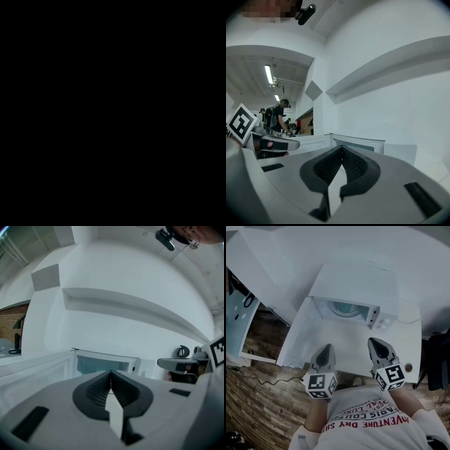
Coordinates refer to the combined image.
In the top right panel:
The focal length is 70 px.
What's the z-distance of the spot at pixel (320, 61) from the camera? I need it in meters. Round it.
0.84 m.
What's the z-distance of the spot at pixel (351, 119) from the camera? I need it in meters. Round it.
0.66 m.
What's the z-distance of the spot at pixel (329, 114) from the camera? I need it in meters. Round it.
0.81 m.
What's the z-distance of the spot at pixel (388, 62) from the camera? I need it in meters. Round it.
0.32 m.
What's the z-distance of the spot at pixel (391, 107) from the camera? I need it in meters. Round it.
0.37 m.
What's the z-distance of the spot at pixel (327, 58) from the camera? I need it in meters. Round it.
0.87 m.
